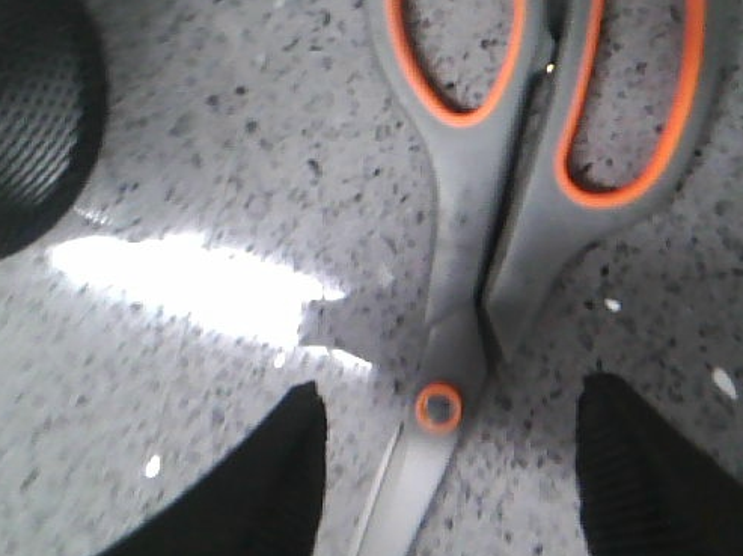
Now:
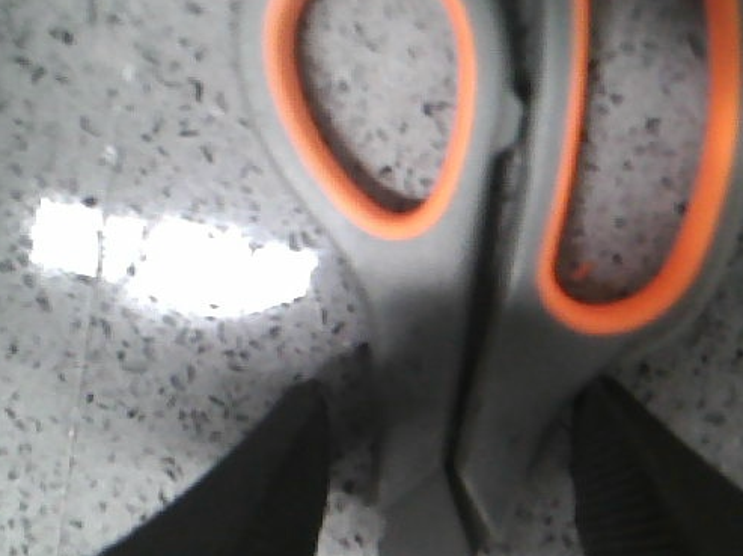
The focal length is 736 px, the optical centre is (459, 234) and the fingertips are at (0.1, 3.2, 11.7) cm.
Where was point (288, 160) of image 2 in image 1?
[387, 65]
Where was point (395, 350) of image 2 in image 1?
[448, 210]
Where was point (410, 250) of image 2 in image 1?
[465, 138]
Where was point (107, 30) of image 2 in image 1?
out of view
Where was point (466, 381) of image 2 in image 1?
[495, 239]
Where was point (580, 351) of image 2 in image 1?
[578, 221]
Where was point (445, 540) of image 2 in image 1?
[468, 356]
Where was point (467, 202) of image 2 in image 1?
[508, 106]
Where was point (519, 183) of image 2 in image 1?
[545, 99]
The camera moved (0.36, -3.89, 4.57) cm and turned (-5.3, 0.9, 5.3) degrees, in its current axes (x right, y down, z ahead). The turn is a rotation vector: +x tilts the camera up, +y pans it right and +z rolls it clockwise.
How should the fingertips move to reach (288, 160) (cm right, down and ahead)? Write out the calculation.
Same point in image 1: (387, 65)
Lens distortion: small
Corrected for the turn = (387, 65) rotated by (5.3, -0.9, -5.3) degrees = (354, -1)
Disparity in y = -1 − 160 = -161 px
Pixels from centre = -1 − 234 = -235 px
Depth = (focal length × move down − pixels from centre × move ahead) / disparity = (736 × (-3.89) − (-235) × 4.57) / (-161) = (-2863.04 − (-1073.95)) / (-161) = -1789.09 / (-161) = 11.1 cm
Right of the camera = (x − centre x) × depth / focal length = (288 − 459) × 11.1 / 736 = -2.6 cm
Down from the camera = (y − centre y) × depth / focal length = (160 − 234) × 11.1 / 736 = -1.1 cm
Offset = (right, down, depth) − fingertips = (-2.6, -1.1, 11.1) − (0.1, 3.2, 11.7) = (-2.7, -4.3, -0.6) cm
Is that point where the fingertips would close? no
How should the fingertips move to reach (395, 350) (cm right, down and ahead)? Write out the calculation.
Same point in image 1: (448, 210)
Lens distortion: small
Corrected for the turn = (448, 210) rotated by (5.3, -0.9, -5.3) degrees = (431, 143)
Disparity in y = 143 − 350 = -207 px
Pixels from centre = 143 − 234 = -91 px
Depth = (focal length × move down − pixels from centre × move ahead) / disparity = (736 × (-3.89) − (-91) × 4.57) / (-207) = (-2863.04 − (-415.87)) / (-207) = -2447.17 / (-207) = 11.8 cm
Right of the camera = (x − centre x) × depth / focal length = (395 − 459) × 11.8 / 736 = -1.0 cm
Down from the camera = (y − centre y) × depth / focal length = (350 − 234) × 11.8 / 736 = 1.9 cm
Offset = (right, down, depth) − fingertips = (-1.0, 1.9, 11.8) − (0.1, 3.2, 11.7) = (-1.1, -1.3, 0.1) cm
Is that point where the fingertips would close? maybe
